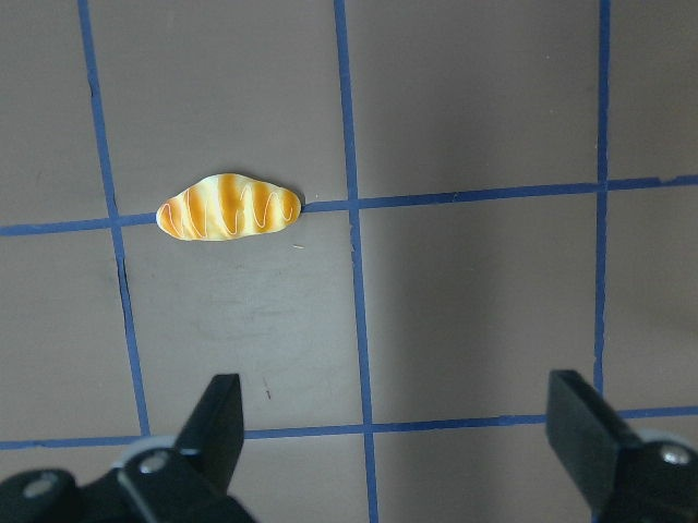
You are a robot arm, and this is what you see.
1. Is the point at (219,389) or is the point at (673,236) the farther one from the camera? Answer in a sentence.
Measured from the camera, the farther of the point at (219,389) and the point at (673,236) is the point at (673,236).
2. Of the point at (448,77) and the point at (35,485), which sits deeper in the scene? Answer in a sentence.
Checking the point at (448,77) against the point at (35,485), the farther from the camera turns out to be the point at (448,77).
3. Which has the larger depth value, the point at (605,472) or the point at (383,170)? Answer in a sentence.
Of the point at (605,472) and the point at (383,170), the camera is farther from the point at (383,170).
